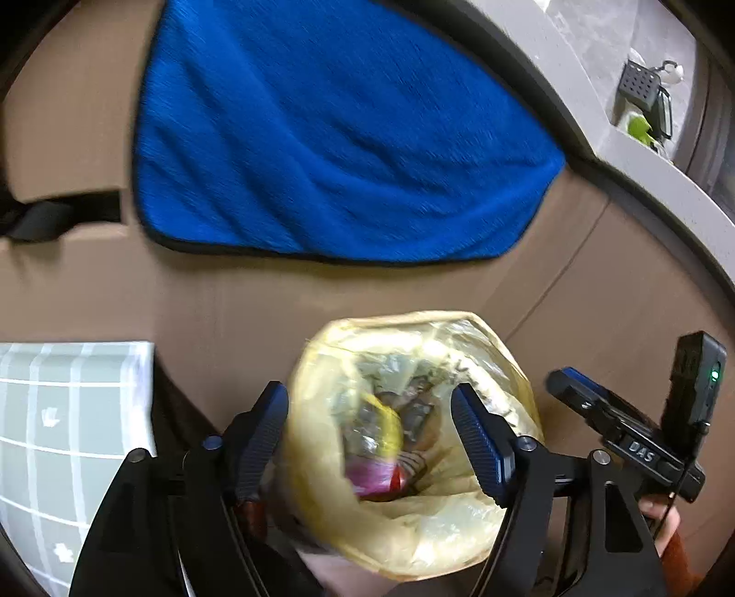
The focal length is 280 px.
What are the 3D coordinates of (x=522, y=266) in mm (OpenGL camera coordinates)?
(204, 58, -334)

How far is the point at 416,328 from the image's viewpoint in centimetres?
28.8

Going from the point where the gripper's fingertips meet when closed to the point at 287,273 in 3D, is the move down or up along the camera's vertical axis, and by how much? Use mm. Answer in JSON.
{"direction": "up", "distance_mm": 61}

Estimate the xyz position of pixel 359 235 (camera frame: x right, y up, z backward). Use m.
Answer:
(-0.006, 0.052, -0.190)

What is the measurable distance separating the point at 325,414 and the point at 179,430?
18.8cm

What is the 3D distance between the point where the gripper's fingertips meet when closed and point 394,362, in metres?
0.159

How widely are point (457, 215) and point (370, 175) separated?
0.300 ft

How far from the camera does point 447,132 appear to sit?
15.4 cm

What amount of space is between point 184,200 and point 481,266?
29.7 cm

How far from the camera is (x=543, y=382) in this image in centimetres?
31.4

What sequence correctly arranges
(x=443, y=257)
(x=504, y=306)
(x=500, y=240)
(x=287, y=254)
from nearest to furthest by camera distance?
1. (x=287, y=254)
2. (x=443, y=257)
3. (x=500, y=240)
4. (x=504, y=306)

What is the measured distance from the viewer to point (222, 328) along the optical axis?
0.676 ft

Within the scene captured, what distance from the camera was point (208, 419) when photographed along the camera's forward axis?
0.290 meters

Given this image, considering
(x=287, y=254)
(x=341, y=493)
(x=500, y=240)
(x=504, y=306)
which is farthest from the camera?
(x=504, y=306)

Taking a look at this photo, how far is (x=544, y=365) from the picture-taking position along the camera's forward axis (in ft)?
1.035

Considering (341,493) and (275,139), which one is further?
(341,493)

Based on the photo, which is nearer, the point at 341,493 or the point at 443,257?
the point at 341,493

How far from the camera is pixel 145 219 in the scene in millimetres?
111

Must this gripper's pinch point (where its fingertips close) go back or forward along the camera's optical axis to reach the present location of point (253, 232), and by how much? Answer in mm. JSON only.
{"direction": "forward", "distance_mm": 22}

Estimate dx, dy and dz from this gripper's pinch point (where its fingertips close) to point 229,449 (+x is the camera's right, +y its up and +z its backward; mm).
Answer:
(-40, -6, 62)

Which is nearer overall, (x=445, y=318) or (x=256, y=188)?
(x=256, y=188)

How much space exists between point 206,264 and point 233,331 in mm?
70

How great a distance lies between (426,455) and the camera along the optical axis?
30.2 centimetres

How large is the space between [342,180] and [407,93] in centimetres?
6.7

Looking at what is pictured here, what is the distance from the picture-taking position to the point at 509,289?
0.353 m

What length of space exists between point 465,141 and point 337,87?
0.325ft

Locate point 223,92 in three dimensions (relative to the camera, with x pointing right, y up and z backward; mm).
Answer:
(-66, 99, -87)
